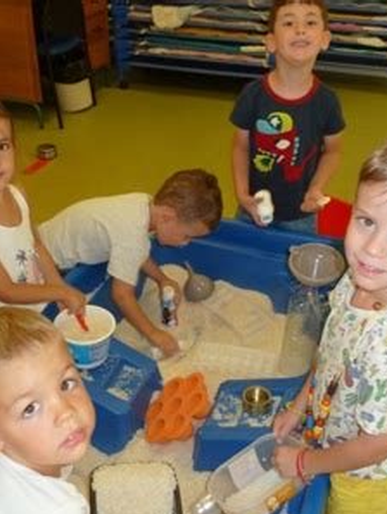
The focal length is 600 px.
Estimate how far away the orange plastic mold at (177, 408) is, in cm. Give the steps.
Endpoints: (178, 376), (178, 441)
True size ≈ 14.2 cm
Size in pixels = 441 - 376 = 65 px
Distance from the camera = focal length × true size / size in pixels = 600 × 14.2 / 65 = 131.1 cm
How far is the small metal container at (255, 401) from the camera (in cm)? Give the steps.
Endpoints: (256, 385), (256, 416)
True size ≈ 6.9 cm
Size in pixels = 416 - 385 = 31 px
Distance from the camera = focal length × true size / size in pixels = 600 × 6.9 / 31 = 133.5 cm
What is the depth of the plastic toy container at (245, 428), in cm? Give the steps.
Endpoints: (194, 469), (303, 377)
True size ≈ 30.4 cm
Size in pixels = √((303 - 194)² + (469 - 377)²) = 143 px
Distance from the camera = focal length × true size / size in pixels = 600 × 30.4 / 143 = 127.6 cm
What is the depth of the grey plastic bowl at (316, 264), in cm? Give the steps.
Endpoints: (287, 264), (345, 264)
True size ≈ 15.8 cm
Size in pixels = 345 - 287 = 58 px
Distance from the camera = focal length × true size / size in pixels = 600 × 15.8 / 58 = 163.4 cm
